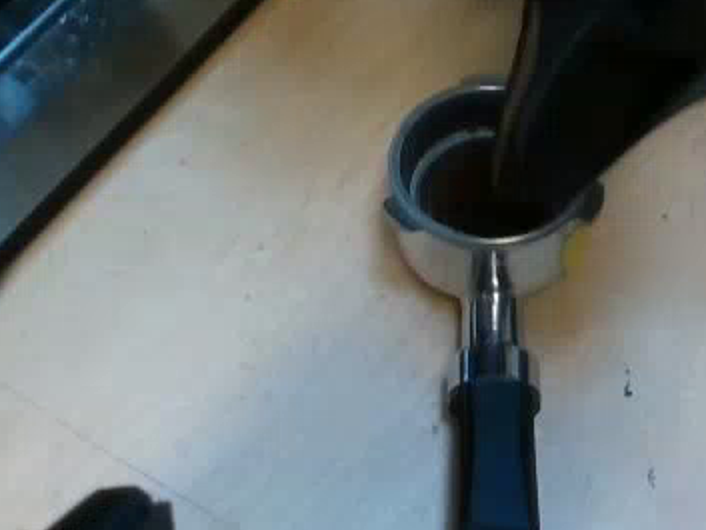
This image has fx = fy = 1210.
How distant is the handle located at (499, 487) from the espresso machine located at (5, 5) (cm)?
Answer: The distance of the espresso machine located at (5, 5) from the handle located at (499, 487) is about 19.1 centimetres.
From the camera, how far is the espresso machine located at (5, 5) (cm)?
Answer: The camera is separated from the espresso machine located at (5, 5) by 35.5 centimetres.
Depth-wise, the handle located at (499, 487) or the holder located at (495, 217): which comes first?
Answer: Between the handle located at (499, 487) and the holder located at (495, 217), the one more in the foreground is the handle.
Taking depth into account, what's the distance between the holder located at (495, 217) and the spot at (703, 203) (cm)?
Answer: In the real scene, the holder located at (495, 217) and the spot at (703, 203) are separated by 7.0 centimetres, point to point.
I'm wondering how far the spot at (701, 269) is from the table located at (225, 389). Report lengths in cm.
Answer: As the crow flies, the table located at (225, 389) to the spot at (701, 269) is 14.8 centimetres.
